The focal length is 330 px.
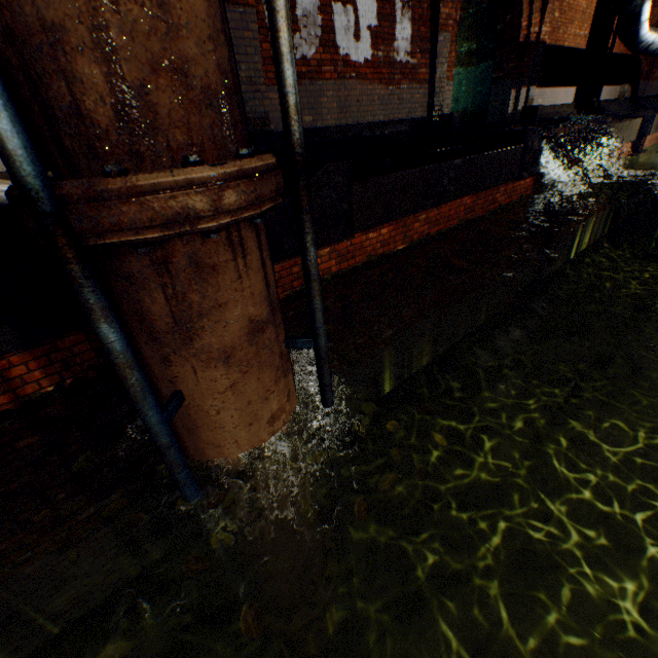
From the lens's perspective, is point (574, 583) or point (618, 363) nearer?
point (574, 583)

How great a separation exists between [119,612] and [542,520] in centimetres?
642

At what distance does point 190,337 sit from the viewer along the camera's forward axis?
1.72m

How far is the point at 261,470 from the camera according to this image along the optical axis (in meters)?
2.37

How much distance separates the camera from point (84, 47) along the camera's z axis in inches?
44.2

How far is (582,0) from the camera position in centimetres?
1086

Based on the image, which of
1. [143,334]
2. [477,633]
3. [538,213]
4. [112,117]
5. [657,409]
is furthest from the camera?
[538,213]

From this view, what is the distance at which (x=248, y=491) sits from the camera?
1.99 metres

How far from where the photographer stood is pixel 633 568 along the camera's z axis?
4.91 meters

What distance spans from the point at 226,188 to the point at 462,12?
14.1 meters

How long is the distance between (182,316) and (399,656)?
5211mm

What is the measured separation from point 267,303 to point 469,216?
20.1 ft

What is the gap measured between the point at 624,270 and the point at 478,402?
1023cm

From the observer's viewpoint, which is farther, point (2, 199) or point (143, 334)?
point (2, 199)

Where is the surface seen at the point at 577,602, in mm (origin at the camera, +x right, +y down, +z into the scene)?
(3390, 3741, 4492)

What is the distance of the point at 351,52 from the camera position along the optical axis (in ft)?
20.5

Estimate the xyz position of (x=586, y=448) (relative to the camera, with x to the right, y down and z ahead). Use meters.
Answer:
(5.17, 2.40, 6.61)

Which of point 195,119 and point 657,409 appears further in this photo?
point 657,409

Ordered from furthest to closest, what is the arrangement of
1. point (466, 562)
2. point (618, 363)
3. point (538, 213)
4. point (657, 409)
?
point (538, 213) → point (618, 363) → point (657, 409) → point (466, 562)

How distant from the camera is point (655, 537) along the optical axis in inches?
206

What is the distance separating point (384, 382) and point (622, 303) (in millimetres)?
9532

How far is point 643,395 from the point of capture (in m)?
7.59

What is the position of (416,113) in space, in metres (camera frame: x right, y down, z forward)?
(2.10, -5.15, 7.86)
